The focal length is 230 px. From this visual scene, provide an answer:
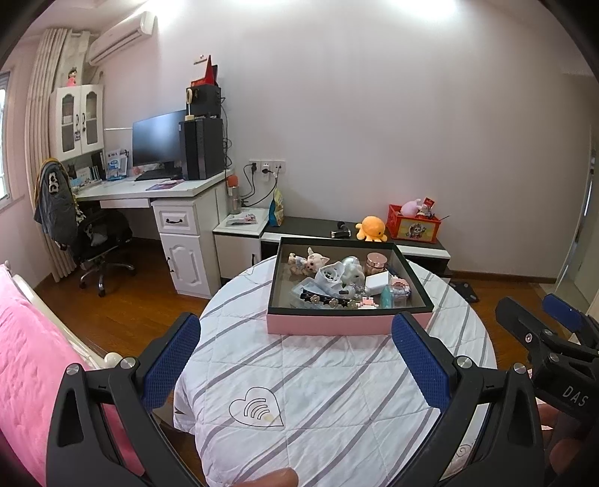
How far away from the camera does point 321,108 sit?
127.0 cm

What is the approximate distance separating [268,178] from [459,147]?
1398 mm

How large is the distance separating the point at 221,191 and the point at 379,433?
144.1 centimetres

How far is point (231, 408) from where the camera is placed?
236 millimetres

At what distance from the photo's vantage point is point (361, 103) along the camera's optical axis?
121.7 cm

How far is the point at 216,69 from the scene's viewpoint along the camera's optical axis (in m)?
1.083

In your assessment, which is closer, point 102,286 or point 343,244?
point 343,244

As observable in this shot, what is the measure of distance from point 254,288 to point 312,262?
0.424ft

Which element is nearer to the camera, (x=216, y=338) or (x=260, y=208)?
(x=216, y=338)

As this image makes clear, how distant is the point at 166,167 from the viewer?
1.461 m

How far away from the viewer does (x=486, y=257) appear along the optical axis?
153.7 centimetres

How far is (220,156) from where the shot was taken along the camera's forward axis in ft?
4.518

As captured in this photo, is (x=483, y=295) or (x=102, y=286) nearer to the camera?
(x=102, y=286)

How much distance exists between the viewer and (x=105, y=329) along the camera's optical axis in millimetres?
1042

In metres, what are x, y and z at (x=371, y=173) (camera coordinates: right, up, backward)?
(0.513, 0.485, -1.422)

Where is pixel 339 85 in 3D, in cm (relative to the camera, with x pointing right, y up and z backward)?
(28.8, 101.3, -118.0)

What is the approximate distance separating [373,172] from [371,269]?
1153mm

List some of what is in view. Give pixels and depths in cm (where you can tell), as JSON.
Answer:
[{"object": "pink bed", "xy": [26, 360]}, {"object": "office chair", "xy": [101, 240], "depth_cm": 125.8}, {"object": "white striped quilted cover", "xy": [330, 378], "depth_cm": 28.5}, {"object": "white charger", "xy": [377, 281], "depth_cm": 43.0}, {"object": "pig figurine", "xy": [313, 261], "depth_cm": 47.8}, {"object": "monitor", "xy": [157, 146], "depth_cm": 134.0}]
